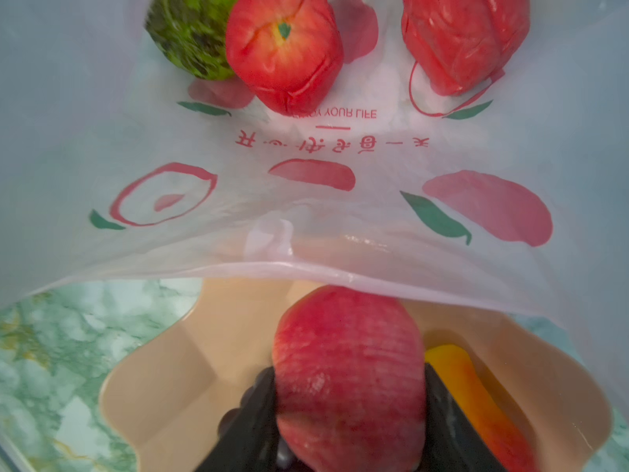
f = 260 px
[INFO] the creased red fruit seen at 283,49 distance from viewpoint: 147 millimetres
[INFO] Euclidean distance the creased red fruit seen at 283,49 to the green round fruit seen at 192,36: 74 millimetres
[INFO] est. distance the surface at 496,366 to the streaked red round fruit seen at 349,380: 103 millimetres
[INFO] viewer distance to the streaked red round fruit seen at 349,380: 74 millimetres
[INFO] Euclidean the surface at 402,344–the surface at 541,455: 106 millimetres
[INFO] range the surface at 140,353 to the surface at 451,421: 156 millimetres
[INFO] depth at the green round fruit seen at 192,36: 179 millimetres
